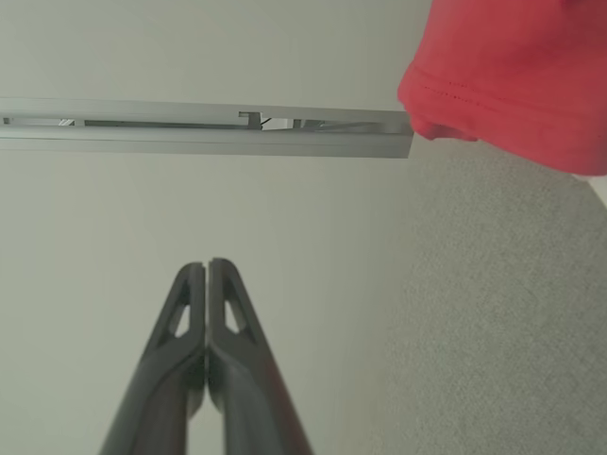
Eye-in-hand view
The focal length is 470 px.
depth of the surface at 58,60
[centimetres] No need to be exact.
64 centimetres

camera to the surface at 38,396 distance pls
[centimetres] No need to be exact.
94 centimetres

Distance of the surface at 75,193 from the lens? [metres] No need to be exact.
0.74 metres

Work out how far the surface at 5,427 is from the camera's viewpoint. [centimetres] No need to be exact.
97 centimetres

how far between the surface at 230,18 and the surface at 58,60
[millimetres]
265 millimetres

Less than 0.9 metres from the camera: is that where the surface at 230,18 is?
yes

